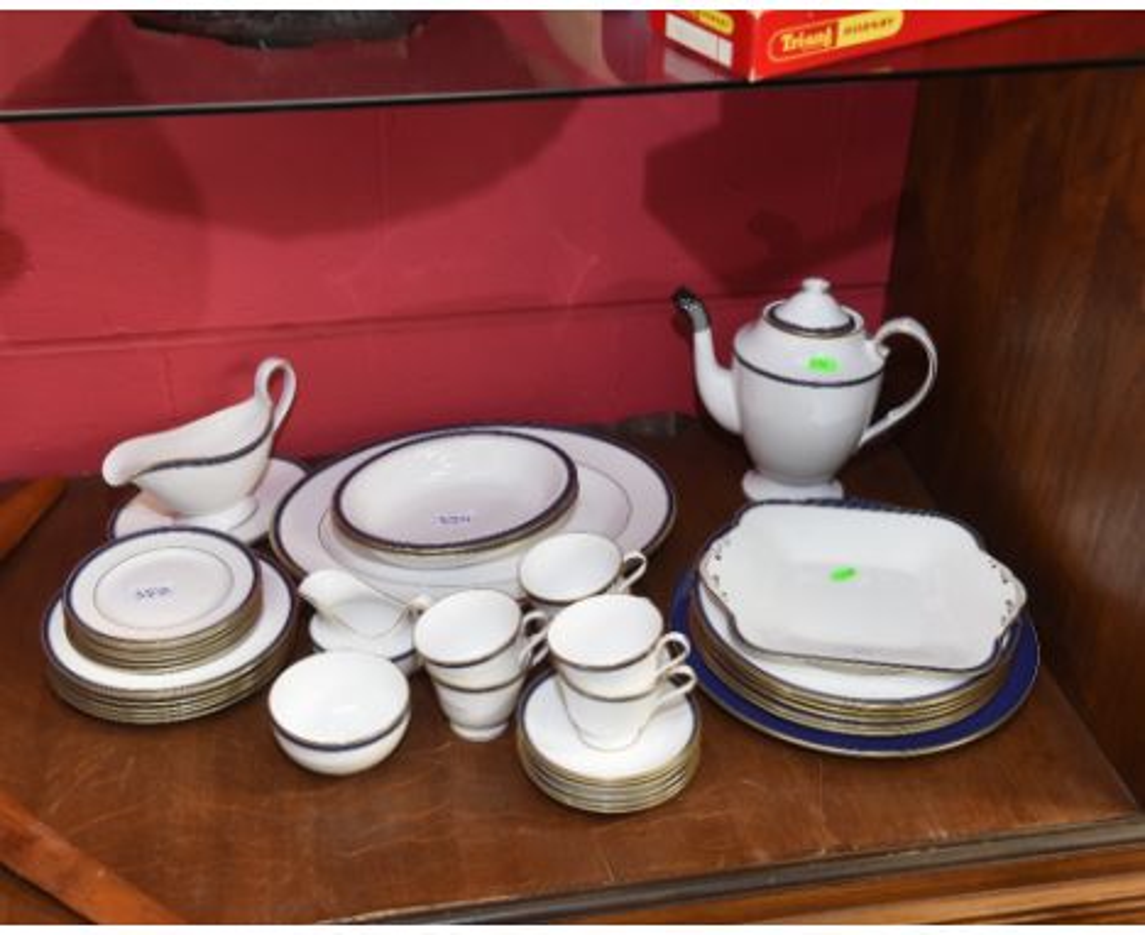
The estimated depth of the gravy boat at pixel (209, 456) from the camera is 180.5 centimeters.
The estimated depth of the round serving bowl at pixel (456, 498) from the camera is 183.8 centimeters.
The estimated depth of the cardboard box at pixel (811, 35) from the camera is 145.9 centimeters.
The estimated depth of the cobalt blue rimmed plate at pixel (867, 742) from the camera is 158.4 centimeters.
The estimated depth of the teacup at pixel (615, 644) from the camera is 158.9 centimeters.
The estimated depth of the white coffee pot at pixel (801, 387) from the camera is 175.7 centimeters.
